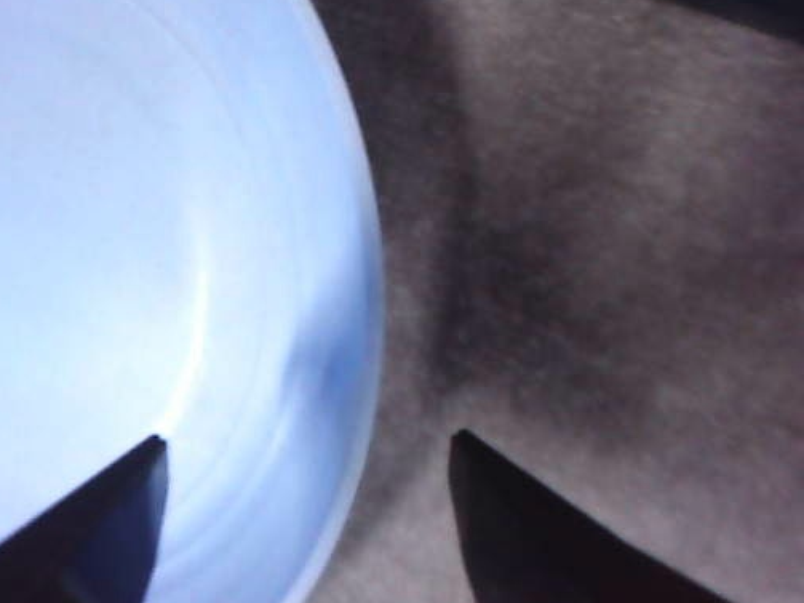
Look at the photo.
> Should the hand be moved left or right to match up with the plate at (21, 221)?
Left
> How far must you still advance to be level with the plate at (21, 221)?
~5.1 cm
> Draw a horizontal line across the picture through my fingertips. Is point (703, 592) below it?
Yes
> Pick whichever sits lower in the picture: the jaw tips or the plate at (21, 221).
The jaw tips
